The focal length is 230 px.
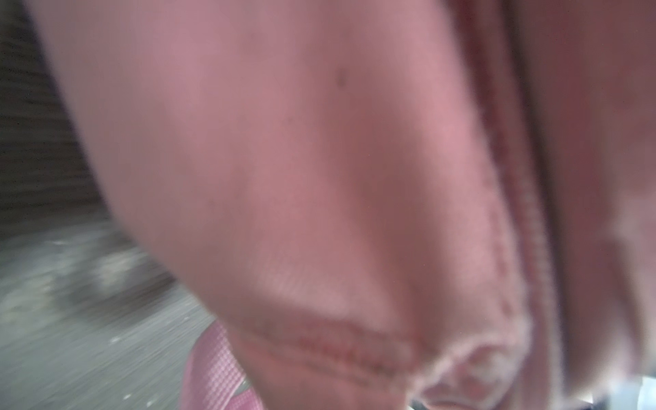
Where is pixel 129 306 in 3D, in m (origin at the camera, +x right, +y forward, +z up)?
(-0.089, 0.100, -0.045)

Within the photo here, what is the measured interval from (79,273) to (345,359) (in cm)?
9.7

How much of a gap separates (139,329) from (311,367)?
0.094m

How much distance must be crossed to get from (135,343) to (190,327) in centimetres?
2.8

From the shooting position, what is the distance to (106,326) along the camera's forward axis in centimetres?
9.3

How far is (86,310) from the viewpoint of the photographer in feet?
0.284

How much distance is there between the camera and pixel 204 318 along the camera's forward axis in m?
0.139

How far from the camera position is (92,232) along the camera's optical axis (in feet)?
0.270

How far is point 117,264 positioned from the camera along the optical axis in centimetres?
9.2

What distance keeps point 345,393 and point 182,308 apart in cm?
10.6

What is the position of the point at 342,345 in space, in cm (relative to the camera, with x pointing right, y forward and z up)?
(0.2, 6.6, -4.0)

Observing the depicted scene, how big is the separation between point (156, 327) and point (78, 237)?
0.058 metres

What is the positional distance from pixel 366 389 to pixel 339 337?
1.3 centimetres

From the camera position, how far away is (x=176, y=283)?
117 mm

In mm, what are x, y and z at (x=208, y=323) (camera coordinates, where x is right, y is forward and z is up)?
(-79, 143, -74)

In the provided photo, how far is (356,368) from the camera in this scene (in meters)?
0.064

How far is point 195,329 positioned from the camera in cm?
13.5

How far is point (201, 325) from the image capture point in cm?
13.8
